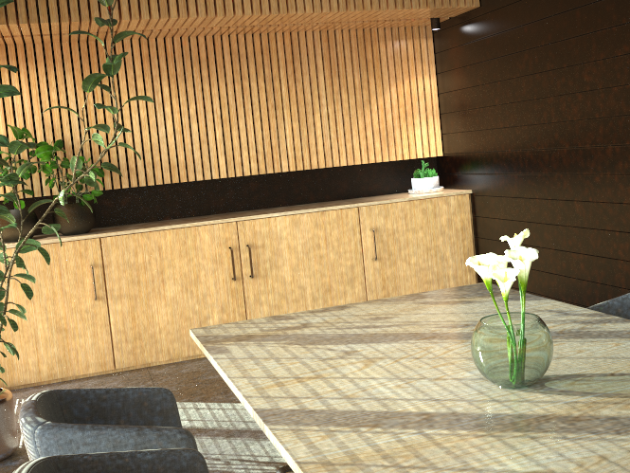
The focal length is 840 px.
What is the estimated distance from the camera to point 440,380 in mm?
3175

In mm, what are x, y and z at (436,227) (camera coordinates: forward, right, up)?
(8551, 1242, 88)

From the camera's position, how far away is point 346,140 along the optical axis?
885 centimetres

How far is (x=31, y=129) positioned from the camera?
7.98m

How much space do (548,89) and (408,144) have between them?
230 cm

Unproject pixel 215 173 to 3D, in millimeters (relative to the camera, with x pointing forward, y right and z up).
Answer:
(8489, -996, 630)

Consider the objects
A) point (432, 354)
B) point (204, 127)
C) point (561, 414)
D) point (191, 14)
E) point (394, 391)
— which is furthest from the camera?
point (204, 127)

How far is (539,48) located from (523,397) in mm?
4857

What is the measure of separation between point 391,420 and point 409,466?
1.35 ft

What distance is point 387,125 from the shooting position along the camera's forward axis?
29.4 ft

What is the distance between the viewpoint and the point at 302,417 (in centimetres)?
292

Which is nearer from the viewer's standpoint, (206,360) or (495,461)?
(495,461)

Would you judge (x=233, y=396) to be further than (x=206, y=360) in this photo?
No

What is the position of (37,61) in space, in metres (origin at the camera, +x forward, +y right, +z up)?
(7.95, -2.59, 1.64)

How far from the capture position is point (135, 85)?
26.9 feet

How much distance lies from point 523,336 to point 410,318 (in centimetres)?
146

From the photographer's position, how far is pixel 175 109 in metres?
8.33

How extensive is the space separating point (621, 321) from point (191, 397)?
3853 mm

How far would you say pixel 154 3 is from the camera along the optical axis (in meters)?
7.10

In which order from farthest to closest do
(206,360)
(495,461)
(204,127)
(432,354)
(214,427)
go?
1. (204,127)
2. (206,360)
3. (214,427)
4. (432,354)
5. (495,461)

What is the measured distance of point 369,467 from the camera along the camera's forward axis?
2406 millimetres

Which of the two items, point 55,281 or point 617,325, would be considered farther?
point 55,281

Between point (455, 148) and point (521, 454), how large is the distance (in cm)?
675
